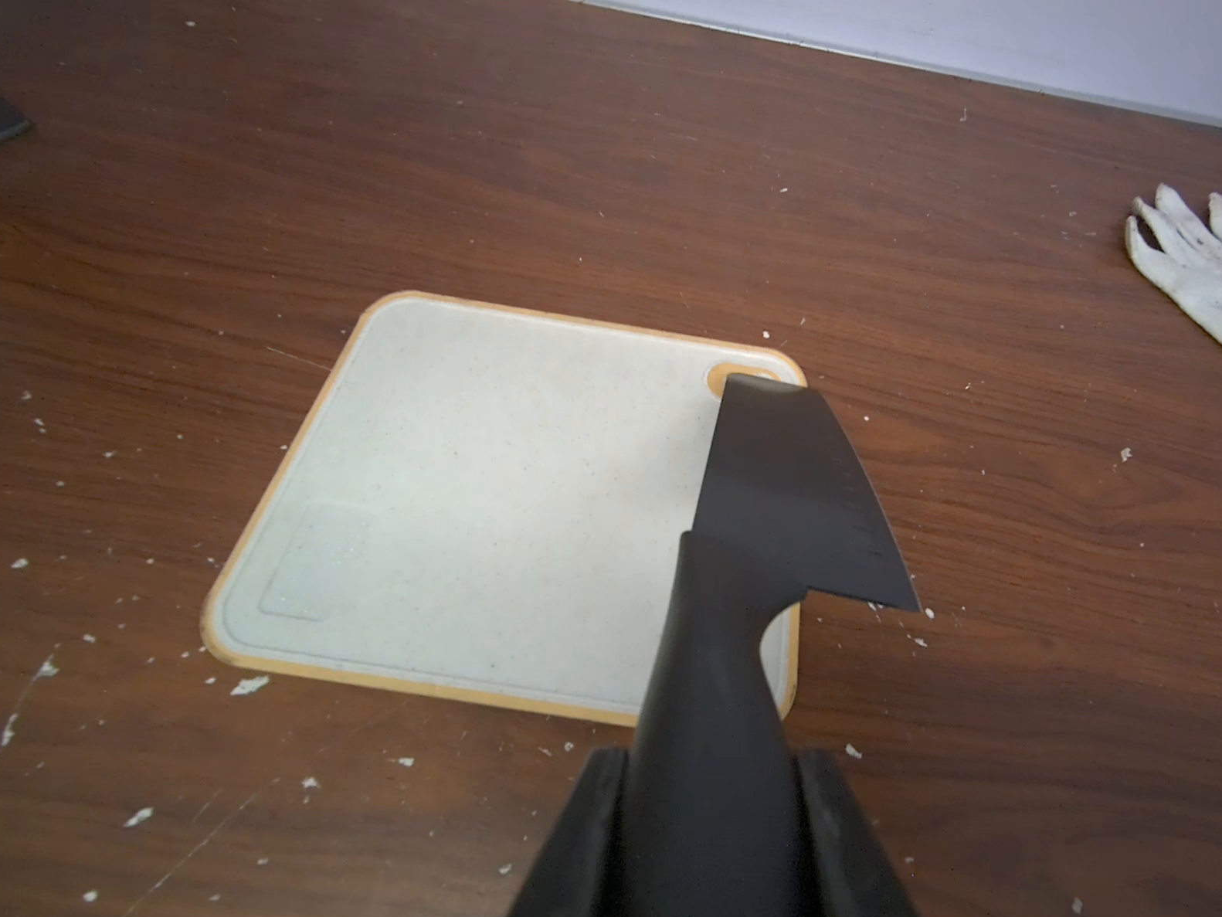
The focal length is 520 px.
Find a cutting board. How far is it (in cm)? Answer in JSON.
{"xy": [450, 558], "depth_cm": 25.4}
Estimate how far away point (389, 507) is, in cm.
26.4
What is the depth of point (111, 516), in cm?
25.4
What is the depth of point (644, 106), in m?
0.46
